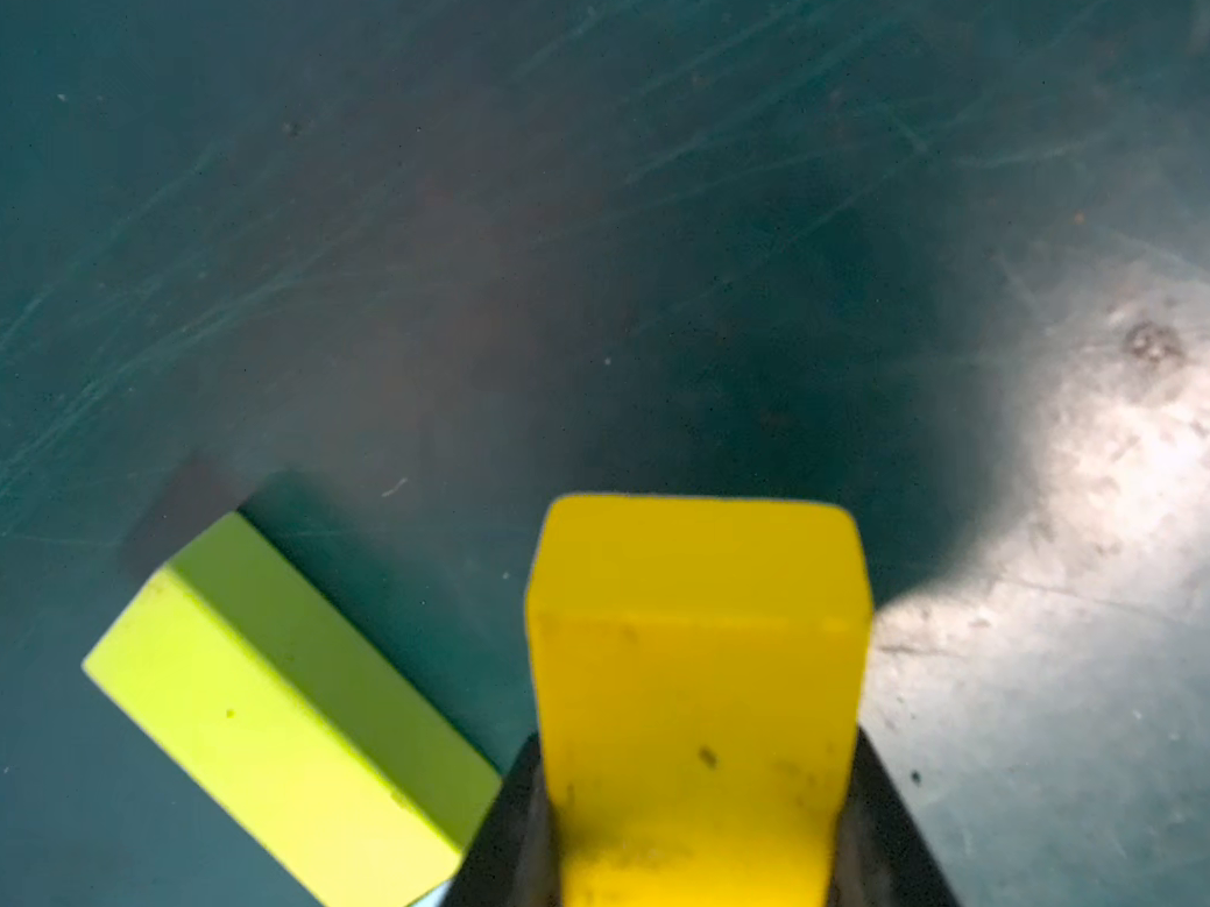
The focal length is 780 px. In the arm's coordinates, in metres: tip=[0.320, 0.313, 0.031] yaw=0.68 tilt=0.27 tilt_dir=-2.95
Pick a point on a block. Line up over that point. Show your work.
Block: at (230, 661)
Going straight down, the gripper lands at: (679, 801)
Gap right in the picture ≈ -0.069 m
Gap up in the picture ≈ 0.003 m
Picture right, in the arm's axes = (cos(yaw), sin(yaw)) = (cos(0.68), sin(0.68)) = (0.778, 0.629)
Picture up, in the arm's axes = (-sin(yaw), cos(yaw)) = (-0.629, 0.778)
Move = gap right · picture right + gap up · picture up = -0.069 · (0.778, 0.629) + 0.003 · (-0.629, 0.778) = (-0.056, -0.041) m
Goal = tip + move = (0.320, 0.313) + (-0.056, -0.041) = (0.264, 0.272) m
Length of the move = √((-0.056)² + (-0.041)²) = 0.069 m
Lined up before moving (within 0.02 m)? 0.069 ≥ 0.02, so no
